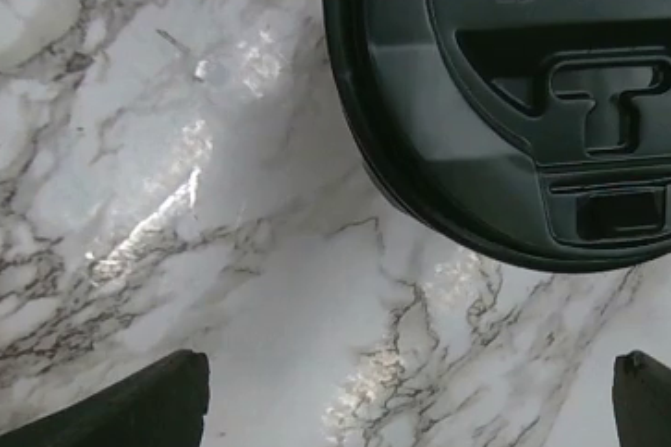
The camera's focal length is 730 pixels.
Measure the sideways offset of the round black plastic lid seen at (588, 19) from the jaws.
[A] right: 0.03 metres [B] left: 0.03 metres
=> [A] right: 0.03 metres
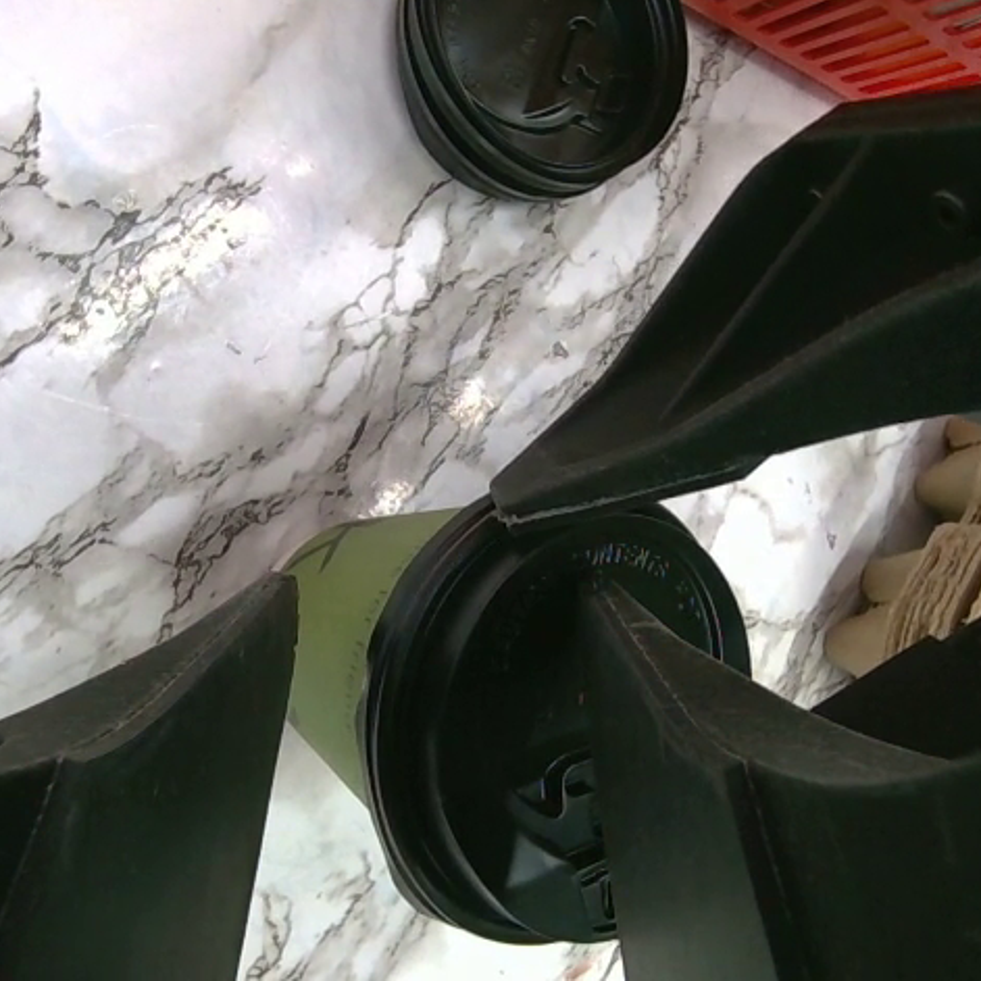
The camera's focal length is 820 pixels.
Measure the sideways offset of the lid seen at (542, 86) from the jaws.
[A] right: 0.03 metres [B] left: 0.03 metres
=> [A] right: 0.03 metres
